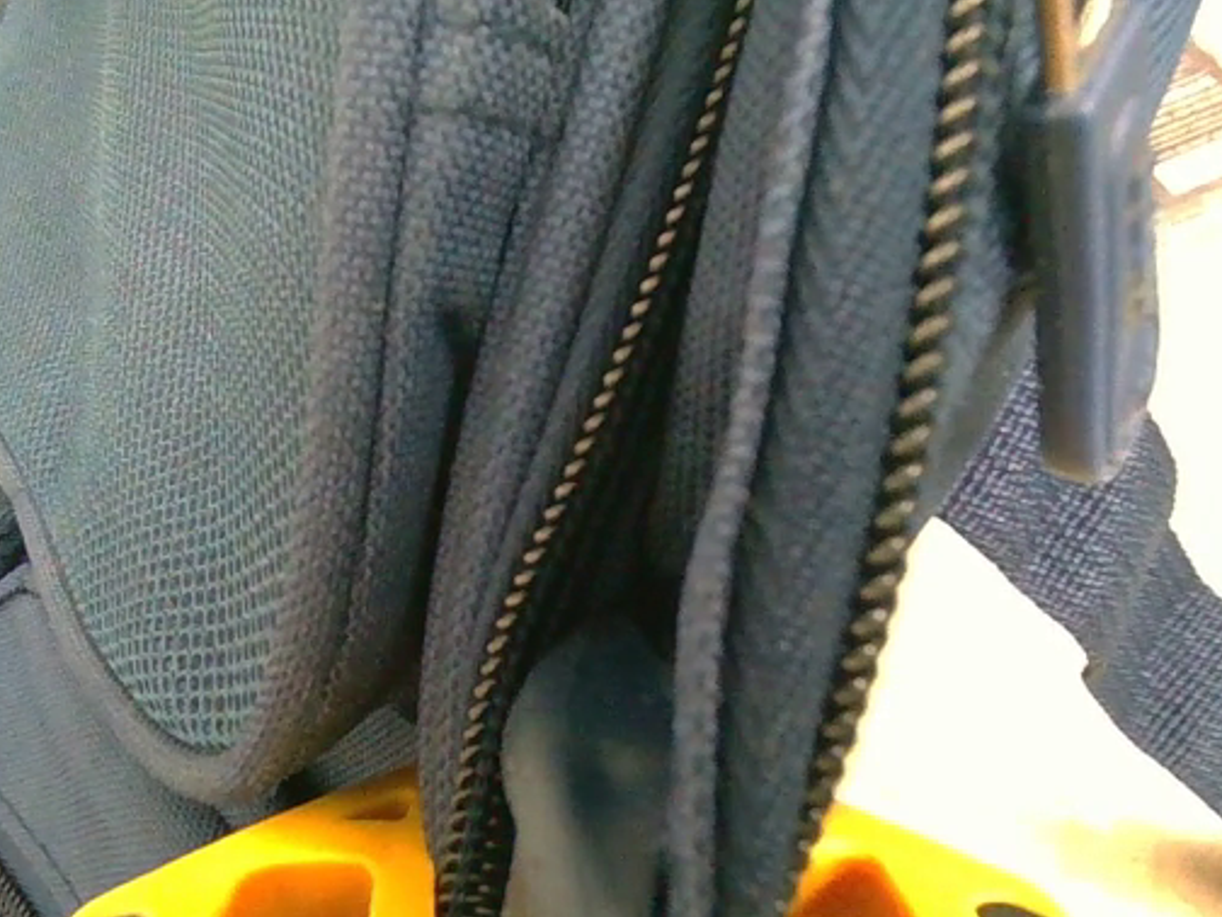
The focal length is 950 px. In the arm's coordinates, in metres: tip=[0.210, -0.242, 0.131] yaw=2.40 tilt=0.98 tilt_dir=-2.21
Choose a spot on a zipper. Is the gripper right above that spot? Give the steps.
Zipper: pixel (478, 833)
Spot straight below the gripper: (561, 808)
Gap right in the picture ≈ -0.002 m
Gap up in the picture ≈ -0.006 m
Picture right, in the arm's axes = (cos(yaw), sin(yaw)) = (cos(2.40), sin(2.40)) = (-0.737, 0.675)
Picture up, in the arm's axes = (-sin(yaw), cos(yaw)) = (-0.675, -0.737)
Move = gap right × picture right + gap up × picture up = -0.002 × (-0.737, 0.675) + (-0.006) × (-0.675, -0.737) = (0.006, 0.003) m
Goal = tip + move = (0.210, -0.242) + (0.006, 0.003) = (0.216, -0.239) m
Length of the move = √(0.006² + 0.003²) = 0.007 m
Lined up (within 0.02 m)? 0.007 < 0.02, so yes
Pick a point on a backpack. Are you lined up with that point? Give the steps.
Backpack: pixel (408, 297)
Spot straight below the gripper: (561, 808)
Gap right in the picture ≈ -0.003 m
Gap up in the picture ≈ 0.026 m
Picture right, in the arm's axes = (cos(yaw), sin(yaw)) = (cos(2.40), sin(2.40)) = (-0.737, 0.675)
Picture up, in the arm's axes = (-sin(yaw), cos(yaw)) = (-0.675, -0.737)
Move = gap right × picture right + gap up × picture up = -0.003 × (-0.737, 0.675) + 0.026 × (-0.675, -0.737) = (-0.015, -0.021) m
Goal = tip + move = (0.210, -0.242) + (-0.015, -0.021) = (0.195, -0.263) m
Length of the move = √((-0.015)² + (-0.021)²) = 0.026 m
Lined up (within 0.02 m)? 0.026 ≥ 0.02, so no
